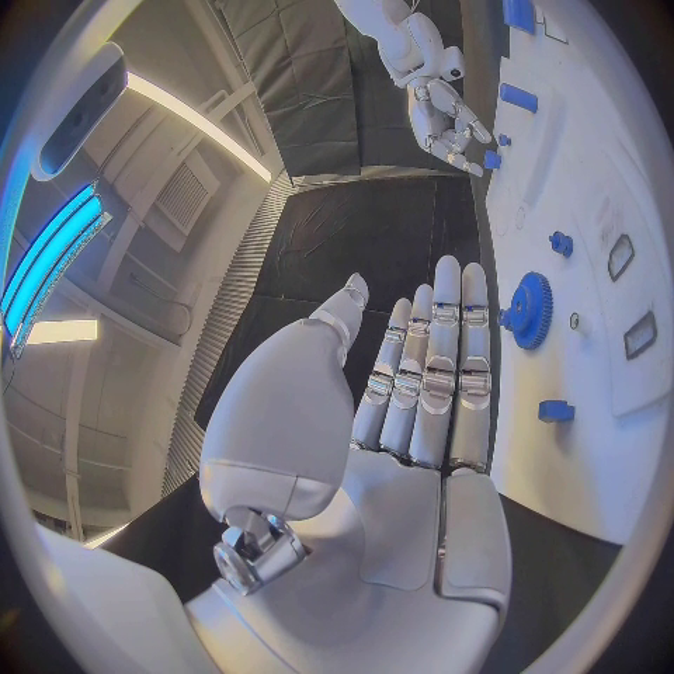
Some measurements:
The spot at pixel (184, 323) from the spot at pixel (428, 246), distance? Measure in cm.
200 cm.

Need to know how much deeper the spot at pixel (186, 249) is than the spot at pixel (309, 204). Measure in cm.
34 cm.

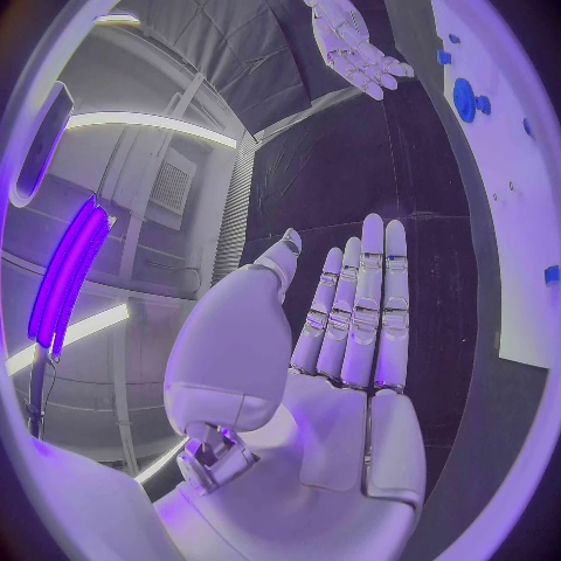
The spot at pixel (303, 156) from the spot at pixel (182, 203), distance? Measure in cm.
176 cm.

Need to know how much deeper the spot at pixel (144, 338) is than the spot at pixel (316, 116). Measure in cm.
41 cm.

